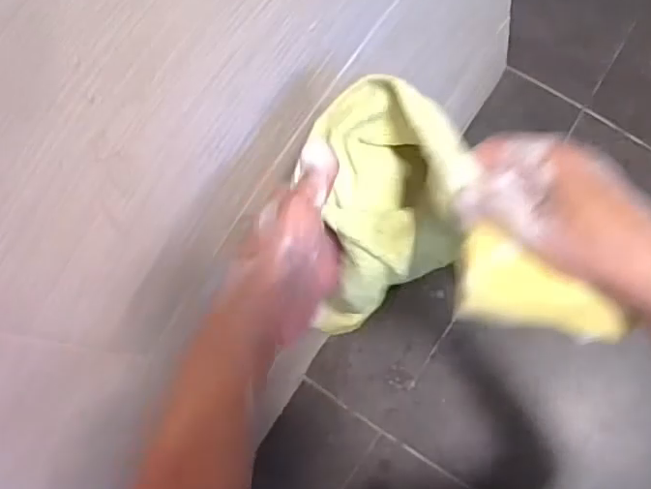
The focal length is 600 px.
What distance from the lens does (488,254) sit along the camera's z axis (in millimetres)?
279

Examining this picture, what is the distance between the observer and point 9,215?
0.27m

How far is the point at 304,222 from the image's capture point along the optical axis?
1.064ft

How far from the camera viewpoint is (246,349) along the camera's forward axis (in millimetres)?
314

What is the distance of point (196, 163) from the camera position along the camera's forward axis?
388 millimetres

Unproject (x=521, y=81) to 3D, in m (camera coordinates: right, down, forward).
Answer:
(0.318, -0.274, 0.922)

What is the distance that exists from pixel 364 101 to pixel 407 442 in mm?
634

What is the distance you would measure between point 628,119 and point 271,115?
67.0cm

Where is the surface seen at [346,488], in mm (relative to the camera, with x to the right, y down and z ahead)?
(28, 366, 848)

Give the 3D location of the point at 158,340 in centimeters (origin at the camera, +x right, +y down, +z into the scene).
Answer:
(-13.2, 7.4, 45.2)

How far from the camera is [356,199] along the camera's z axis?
36.4 centimetres

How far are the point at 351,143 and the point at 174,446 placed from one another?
203 mm

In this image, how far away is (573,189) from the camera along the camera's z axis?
255mm

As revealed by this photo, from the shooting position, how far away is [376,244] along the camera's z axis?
0.37 meters

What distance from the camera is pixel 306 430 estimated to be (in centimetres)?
88.6

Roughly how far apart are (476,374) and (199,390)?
0.63 m

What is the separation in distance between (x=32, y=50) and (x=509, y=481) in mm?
824
